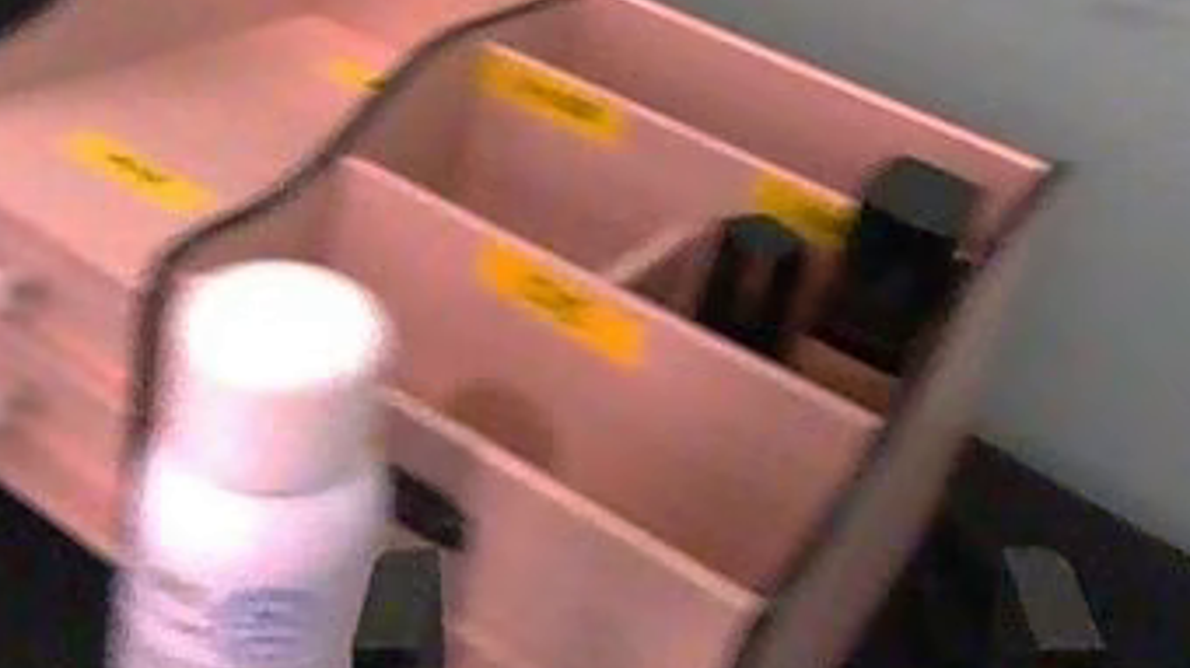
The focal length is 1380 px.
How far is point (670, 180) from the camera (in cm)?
39.1
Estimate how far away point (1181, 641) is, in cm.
42.4
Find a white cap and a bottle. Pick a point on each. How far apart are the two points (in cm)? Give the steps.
White cap: pixel (281, 347), depth ~ 22.2 cm
Bottle: pixel (257, 519), depth ~ 22.7 cm
Gap across the image ~ 3.0 cm
Depth gap = 22.7 - 22.2 = 0.5 cm
Distance = sqrt(gap across the image**2 + depth gap**2) = sqrt(3.0**2 + 0.5**2) = 3.0 cm
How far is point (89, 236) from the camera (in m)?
0.349
